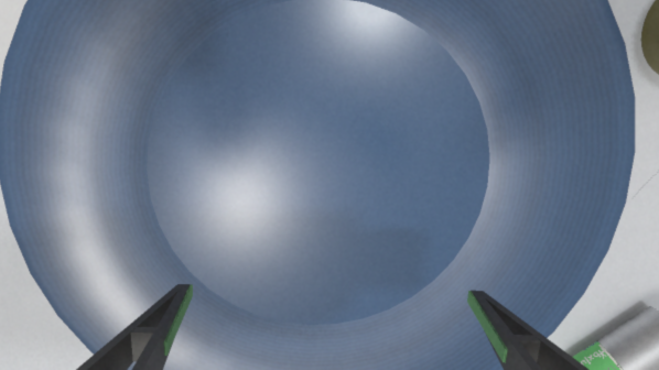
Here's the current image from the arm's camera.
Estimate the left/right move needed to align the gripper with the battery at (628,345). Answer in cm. 14.8 centimeters to the right
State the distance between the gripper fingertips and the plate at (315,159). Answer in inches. 2.9 inches
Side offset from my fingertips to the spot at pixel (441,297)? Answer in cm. 5.8 centimeters to the right
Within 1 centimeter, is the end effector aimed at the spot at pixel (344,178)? No
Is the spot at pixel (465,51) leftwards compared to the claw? No
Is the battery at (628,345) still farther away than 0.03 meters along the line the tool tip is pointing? Yes
